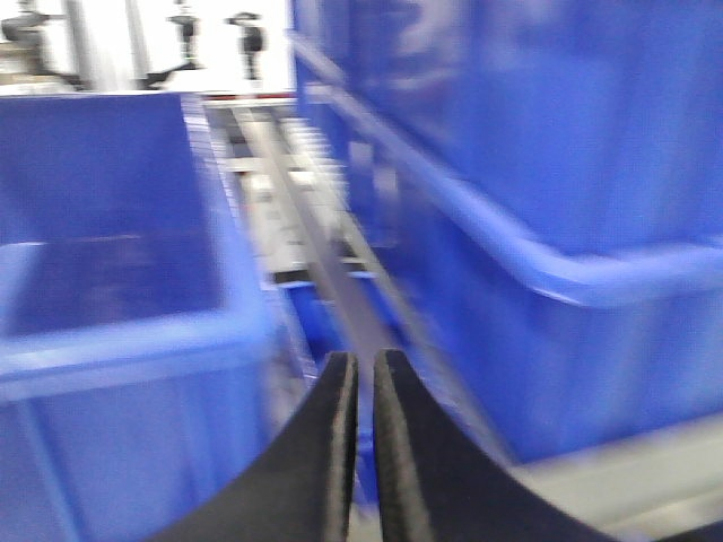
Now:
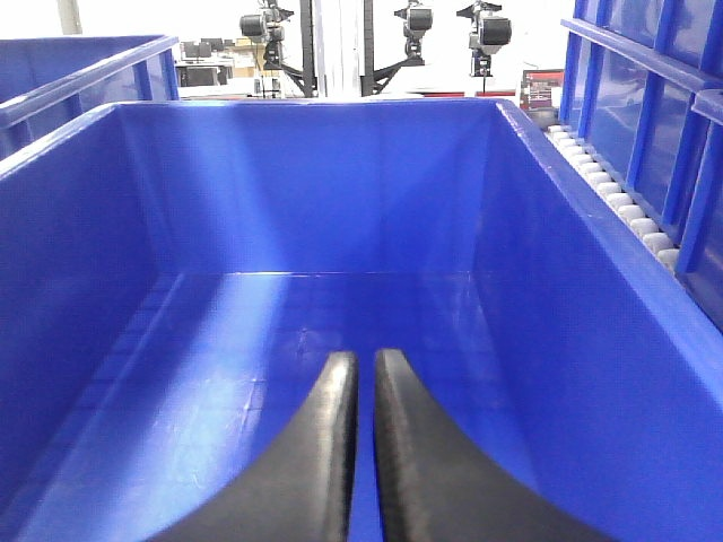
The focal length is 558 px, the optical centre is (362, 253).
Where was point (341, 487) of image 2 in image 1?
on the gripper
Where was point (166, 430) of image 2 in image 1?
out of view
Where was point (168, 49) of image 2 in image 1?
out of view
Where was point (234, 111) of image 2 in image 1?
out of view
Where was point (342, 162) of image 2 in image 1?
[76, 144]
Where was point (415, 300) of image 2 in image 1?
[153, 251]
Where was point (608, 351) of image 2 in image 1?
hidden
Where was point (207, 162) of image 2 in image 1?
out of view
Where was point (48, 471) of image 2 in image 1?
out of view
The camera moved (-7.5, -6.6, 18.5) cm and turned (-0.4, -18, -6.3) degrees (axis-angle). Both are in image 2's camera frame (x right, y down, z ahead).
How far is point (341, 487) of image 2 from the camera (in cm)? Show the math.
Match in image 1: it moves with the camera, so can't triangulate
Estimated depth ≈ 7.1 cm
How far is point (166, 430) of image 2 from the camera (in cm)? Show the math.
Match in image 1: out of view, so can't triangulate
Estimated depth ≈ 37.4 cm
